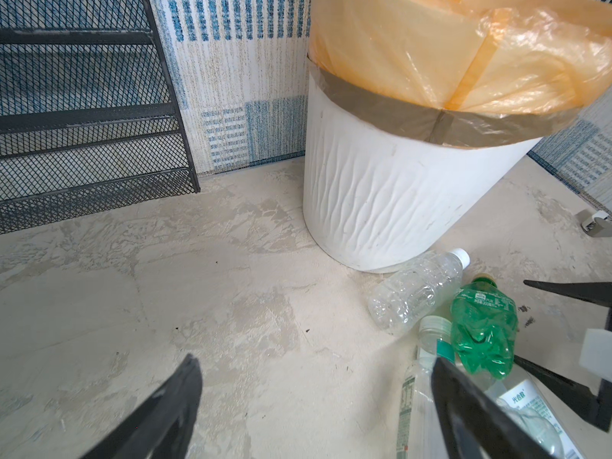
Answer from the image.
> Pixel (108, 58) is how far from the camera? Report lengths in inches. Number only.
12.2
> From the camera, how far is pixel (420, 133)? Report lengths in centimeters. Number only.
18.4
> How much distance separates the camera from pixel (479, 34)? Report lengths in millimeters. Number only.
128
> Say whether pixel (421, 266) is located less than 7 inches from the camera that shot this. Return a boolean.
False
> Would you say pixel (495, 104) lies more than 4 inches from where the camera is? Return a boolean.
True
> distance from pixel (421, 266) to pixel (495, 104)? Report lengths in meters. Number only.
0.216
